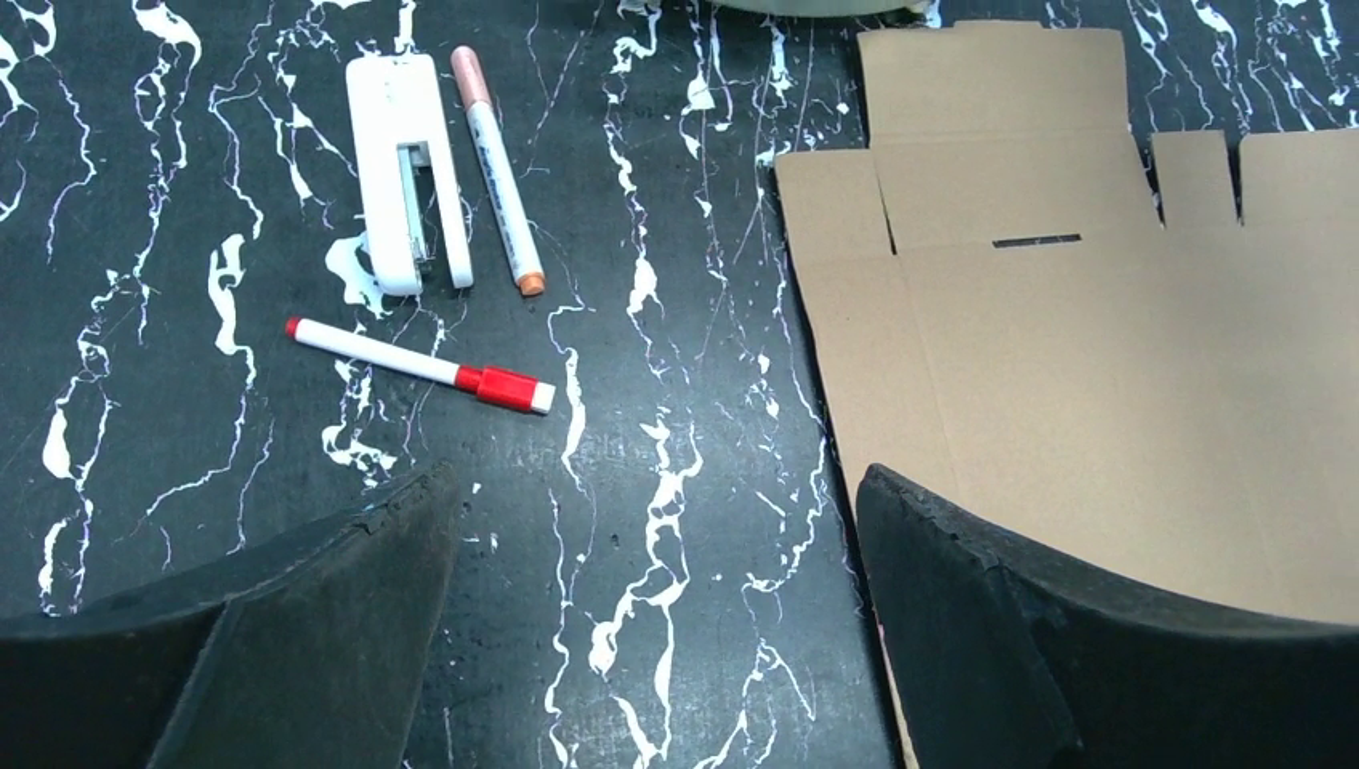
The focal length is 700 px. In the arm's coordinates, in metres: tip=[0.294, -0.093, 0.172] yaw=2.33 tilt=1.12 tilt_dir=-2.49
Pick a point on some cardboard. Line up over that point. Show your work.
Cardboard: pixel (1087, 359)
Spot straight below the gripper: (579, 514)
Offset right in the picture ≈ 0.269 m
Offset up in the picture ≈ 0.087 m
Picture right, in the arm's axes = (cos(yaw), sin(yaw)) = (cos(2.33), sin(2.33)) = (-0.688, 0.725)
Picture up, in the arm's axes = (-sin(yaw), cos(yaw)) = (-0.725, -0.688)
Move = offset right × picture right + offset up × picture up = 0.269 × (-0.688, 0.725) + 0.087 × (-0.725, -0.688) = (-0.248, 0.135) m
Goal = tip + move = (0.294, -0.093) + (-0.248, 0.135) = (0.046, 0.042) m
Length of the move = √((-0.248)² + 0.135²) = 0.282 m
Lined up before the move (within 0.02 m)? 0.282 ≥ 0.02, so no
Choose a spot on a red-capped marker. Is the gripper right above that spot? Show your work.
Red-capped marker: pixel (497, 385)
Spot straight below the gripper: (579, 514)
Offset right in the picture ≈ -0.037 m
Offset up in the picture ≈ 0.052 m
Picture right, in the arm's axes = (cos(yaw), sin(yaw)) = (cos(2.33), sin(2.33)) = (-0.688, 0.725)
Picture up, in the arm's axes = (-sin(yaw), cos(yaw)) = (-0.725, -0.688)
Move = offset right × picture right + offset up × picture up = -0.037 × (-0.688, 0.725) + 0.052 × (-0.725, -0.688) = (-0.012, -0.063) m
Goal = tip + move = (0.294, -0.093) + (-0.012, -0.063) = (0.282, -0.156) m
Length of the move = √((-0.012)² + (-0.063)²) = 0.064 m
Lined up (within 0.02 m)? 0.064 ≥ 0.02, so no
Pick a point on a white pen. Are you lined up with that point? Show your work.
White pen: pixel (521, 252)
Spot straight below the gripper: (579, 514)
Offset right in the picture ≈ -0.031 m
Offset up in the picture ≈ 0.114 m
Picture right, in the arm's axes = (cos(yaw), sin(yaw)) = (cos(2.33), sin(2.33)) = (-0.688, 0.725)
Picture up, in the arm's axes = (-sin(yaw), cos(yaw)) = (-0.725, -0.688)
Move = offset right × picture right + offset up × picture up = -0.031 × (-0.688, 0.725) + 0.114 × (-0.725, -0.688) = (-0.061, -0.101) m
Goal = tip + move = (0.294, -0.093) + (-0.061, -0.101) = (0.233, -0.194) m
Length of the move = √((-0.061)² + (-0.101)²) = 0.118 m
Lined up (within 0.02 m)? 0.118 ≥ 0.02, so no
